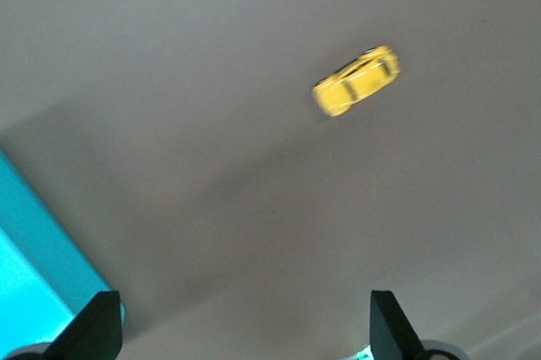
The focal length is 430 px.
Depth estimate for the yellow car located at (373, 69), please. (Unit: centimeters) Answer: Close to 49.6 cm.
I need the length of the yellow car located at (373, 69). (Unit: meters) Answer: I'd say 0.112 m.
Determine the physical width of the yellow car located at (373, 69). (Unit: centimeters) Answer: 4.5 cm
